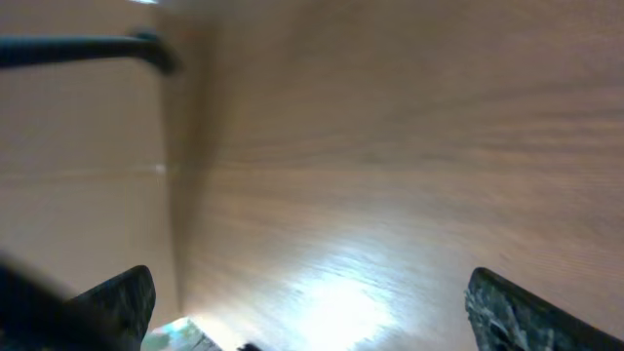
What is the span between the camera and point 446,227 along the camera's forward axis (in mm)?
276

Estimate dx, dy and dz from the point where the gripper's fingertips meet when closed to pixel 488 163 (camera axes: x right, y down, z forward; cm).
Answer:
(14.0, -4.3, 15.0)

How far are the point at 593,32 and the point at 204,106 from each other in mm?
566

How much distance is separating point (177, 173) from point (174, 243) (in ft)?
0.652

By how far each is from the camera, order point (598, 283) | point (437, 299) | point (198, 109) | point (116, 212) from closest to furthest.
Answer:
point (598, 283)
point (437, 299)
point (198, 109)
point (116, 212)

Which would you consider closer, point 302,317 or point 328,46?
point 328,46

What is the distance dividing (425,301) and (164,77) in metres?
0.742

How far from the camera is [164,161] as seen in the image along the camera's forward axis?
2.662ft

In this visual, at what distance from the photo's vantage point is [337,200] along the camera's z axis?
1.213ft

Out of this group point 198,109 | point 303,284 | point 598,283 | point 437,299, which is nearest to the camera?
point 598,283

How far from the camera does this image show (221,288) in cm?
62.5

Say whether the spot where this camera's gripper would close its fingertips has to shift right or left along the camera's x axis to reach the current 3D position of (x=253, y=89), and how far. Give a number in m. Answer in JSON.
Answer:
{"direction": "left", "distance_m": 0.085}

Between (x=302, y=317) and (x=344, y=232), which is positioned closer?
(x=344, y=232)

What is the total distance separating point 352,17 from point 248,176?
289 millimetres

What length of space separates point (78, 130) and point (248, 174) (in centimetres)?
45.6

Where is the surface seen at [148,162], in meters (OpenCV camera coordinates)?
(-0.404, -0.029, 0.791)

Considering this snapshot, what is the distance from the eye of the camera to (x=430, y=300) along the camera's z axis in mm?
292

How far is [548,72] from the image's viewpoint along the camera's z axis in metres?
0.212

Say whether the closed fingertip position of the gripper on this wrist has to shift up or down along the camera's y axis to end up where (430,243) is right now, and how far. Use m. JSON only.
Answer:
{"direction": "down", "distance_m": 0.028}

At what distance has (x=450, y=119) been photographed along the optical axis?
0.264 m

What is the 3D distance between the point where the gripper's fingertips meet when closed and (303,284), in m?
0.356

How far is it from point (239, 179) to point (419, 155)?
0.330 meters

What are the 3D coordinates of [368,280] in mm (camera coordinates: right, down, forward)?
(64, 116, 346)

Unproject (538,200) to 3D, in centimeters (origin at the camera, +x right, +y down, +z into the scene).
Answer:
(16.3, 1.9, 22.3)

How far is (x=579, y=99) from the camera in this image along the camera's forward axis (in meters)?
0.202

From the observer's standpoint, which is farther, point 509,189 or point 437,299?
point 437,299

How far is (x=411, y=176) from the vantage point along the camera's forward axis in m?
0.295
